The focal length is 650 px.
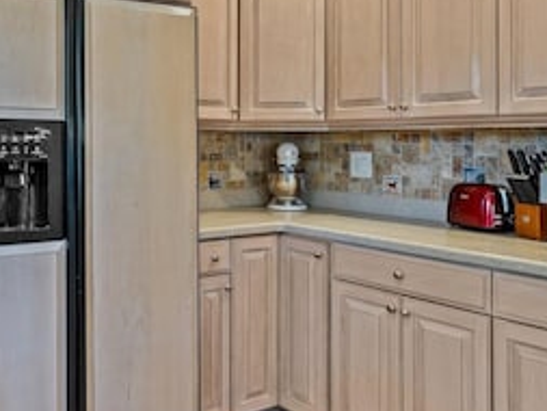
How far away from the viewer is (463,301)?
92.6 inches

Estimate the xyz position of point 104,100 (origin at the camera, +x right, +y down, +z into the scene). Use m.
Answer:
(-0.60, -0.37, 2.21)

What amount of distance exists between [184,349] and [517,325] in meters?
1.14

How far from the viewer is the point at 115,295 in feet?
7.59

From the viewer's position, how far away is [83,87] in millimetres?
2141

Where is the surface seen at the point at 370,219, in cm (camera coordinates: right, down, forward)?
(42, 5, 315)

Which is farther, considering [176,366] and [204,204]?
[204,204]

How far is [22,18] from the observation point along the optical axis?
1.98 meters

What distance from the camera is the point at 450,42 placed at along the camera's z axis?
2.65 m

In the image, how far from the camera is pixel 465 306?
2.35 m

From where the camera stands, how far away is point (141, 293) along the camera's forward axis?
239 centimetres

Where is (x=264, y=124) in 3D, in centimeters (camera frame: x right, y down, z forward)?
(-6, -39, 313)

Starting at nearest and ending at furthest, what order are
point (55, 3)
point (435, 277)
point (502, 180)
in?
point (55, 3)
point (435, 277)
point (502, 180)

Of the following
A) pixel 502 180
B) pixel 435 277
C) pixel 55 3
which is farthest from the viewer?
pixel 502 180

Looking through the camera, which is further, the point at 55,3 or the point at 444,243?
the point at 444,243

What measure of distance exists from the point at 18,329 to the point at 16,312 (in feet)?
0.19

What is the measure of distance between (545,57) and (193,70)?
48.1 inches

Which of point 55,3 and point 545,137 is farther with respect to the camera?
point 545,137

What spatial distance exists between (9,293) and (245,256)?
42.5 inches

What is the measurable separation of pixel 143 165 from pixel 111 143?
16cm

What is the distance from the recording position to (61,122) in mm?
2116

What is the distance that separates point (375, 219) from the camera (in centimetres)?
315

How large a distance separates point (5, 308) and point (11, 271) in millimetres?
119
